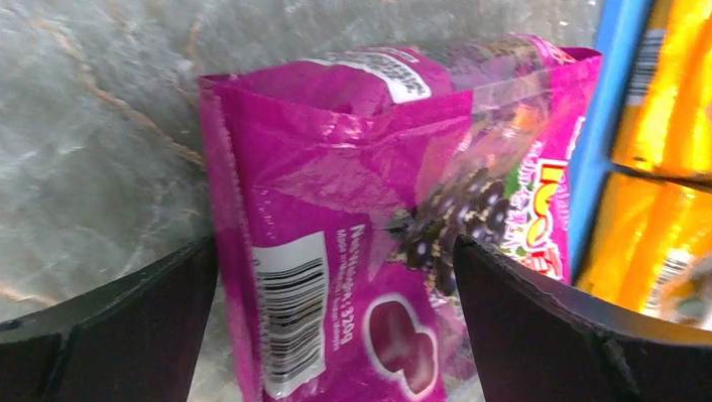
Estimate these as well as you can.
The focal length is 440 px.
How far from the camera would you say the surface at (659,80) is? About 266 mm from the camera.
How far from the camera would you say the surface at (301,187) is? About 103 mm from the camera.
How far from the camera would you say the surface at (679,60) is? About 259 mm from the camera.
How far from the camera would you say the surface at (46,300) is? About 123 mm from the camera.
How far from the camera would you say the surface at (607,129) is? About 294 mm from the camera.
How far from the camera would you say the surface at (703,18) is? About 252 mm from the camera.
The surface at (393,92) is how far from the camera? I'd estimate 109 mm.
